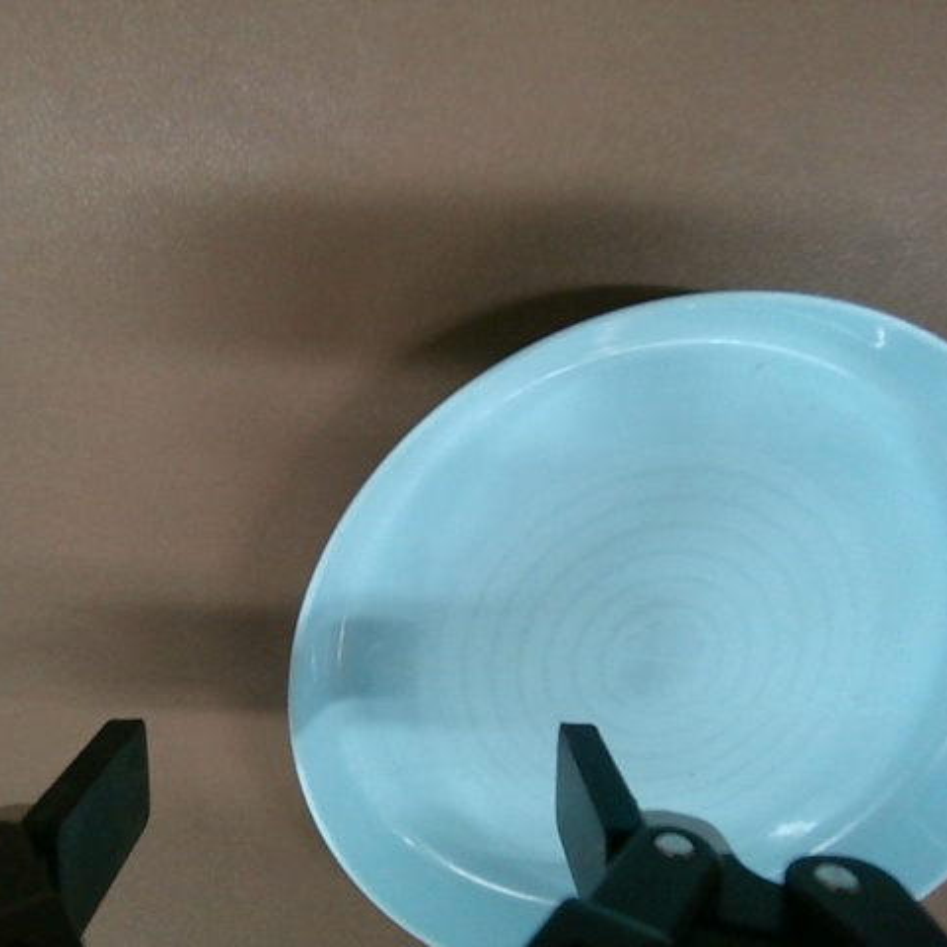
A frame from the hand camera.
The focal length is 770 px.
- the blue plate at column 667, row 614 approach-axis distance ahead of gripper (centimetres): 2.8
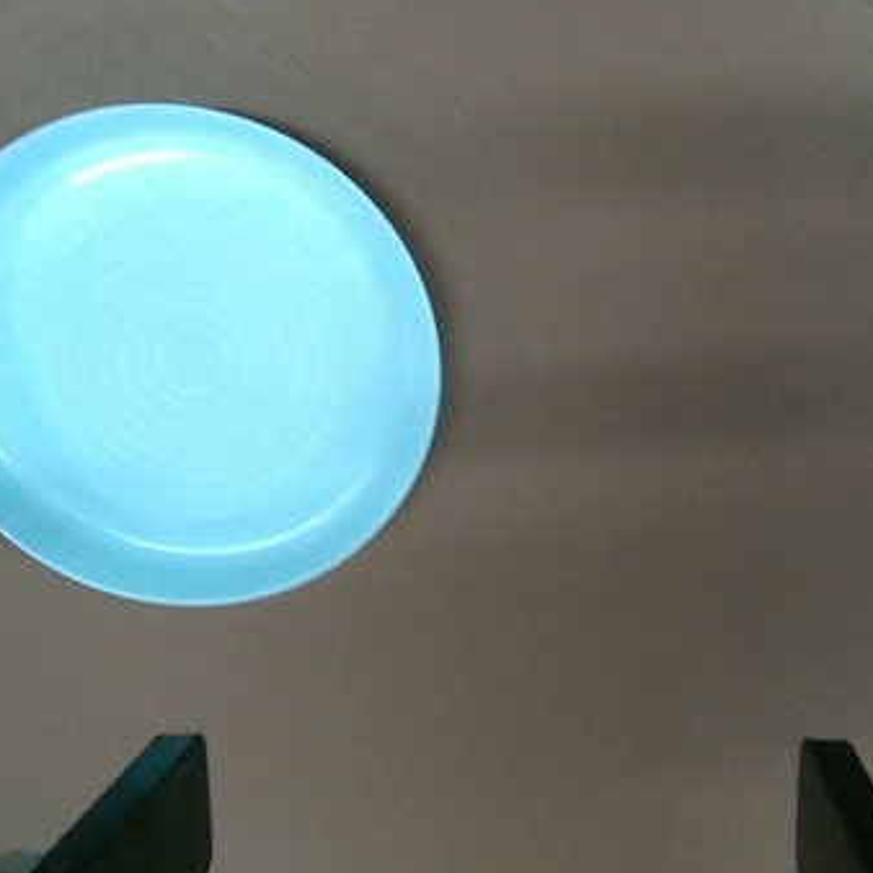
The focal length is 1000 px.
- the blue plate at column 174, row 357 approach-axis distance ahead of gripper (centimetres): 21.6
